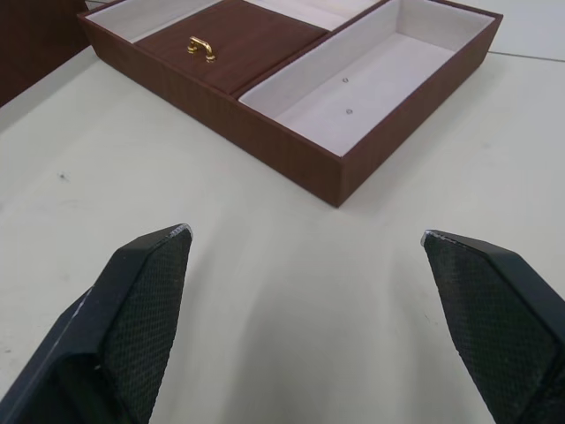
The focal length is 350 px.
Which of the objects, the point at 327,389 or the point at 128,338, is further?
the point at 327,389

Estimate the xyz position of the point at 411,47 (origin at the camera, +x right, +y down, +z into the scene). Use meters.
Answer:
(0.093, -0.116, 0.244)

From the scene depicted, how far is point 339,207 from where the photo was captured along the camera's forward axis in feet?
0.530

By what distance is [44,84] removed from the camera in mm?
237

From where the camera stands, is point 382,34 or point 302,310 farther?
point 382,34

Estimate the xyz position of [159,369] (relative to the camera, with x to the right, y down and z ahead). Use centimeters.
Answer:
(-2.6, 3.4, 7.4)

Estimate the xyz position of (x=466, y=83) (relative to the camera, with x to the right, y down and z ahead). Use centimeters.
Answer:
(11.9, -8.1, 21.9)

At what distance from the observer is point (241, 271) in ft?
0.473

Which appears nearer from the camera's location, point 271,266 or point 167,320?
point 167,320

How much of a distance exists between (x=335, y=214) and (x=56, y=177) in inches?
5.83

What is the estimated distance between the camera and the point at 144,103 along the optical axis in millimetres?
218

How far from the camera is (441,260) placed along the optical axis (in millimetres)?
95

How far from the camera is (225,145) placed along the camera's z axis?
192mm

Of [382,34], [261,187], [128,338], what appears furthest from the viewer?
[382,34]

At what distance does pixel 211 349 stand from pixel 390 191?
0.107 m

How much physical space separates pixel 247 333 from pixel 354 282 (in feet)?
0.152

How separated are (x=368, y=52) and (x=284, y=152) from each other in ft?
0.433

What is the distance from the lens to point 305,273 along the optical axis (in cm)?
14.3

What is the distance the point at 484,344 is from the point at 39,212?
189mm

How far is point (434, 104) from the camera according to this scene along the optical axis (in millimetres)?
191

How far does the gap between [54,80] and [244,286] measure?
8.35 inches

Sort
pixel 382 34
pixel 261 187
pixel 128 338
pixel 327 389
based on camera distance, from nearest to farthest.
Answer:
pixel 128 338 < pixel 327 389 < pixel 261 187 < pixel 382 34

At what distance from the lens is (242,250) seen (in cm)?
15.0
